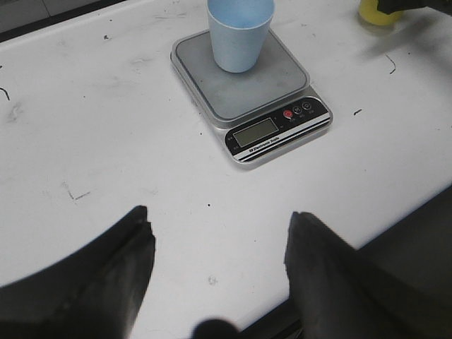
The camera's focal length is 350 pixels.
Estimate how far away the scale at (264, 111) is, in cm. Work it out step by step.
Real span: about 14.4 cm
Edge pixels: (204, 115), (295, 59)
Span in pixels = sqrt((295 - 204)^2 + (115 - 59)^2) = 107 px
Distance = focal length * real span / span in pixels = 350 * 14.4 / 107 = 47.1 cm
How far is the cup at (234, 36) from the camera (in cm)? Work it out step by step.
Real span: about 6.3 cm
Edge pixels: (210, 36), (265, 36)
Span in pixels = 265 - 210 = 55 px
Distance = focal length * real span / span in pixels = 350 * 6.3 / 55 = 40.1 cm
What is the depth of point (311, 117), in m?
0.437
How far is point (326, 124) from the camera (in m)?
0.437
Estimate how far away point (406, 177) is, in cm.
42.5
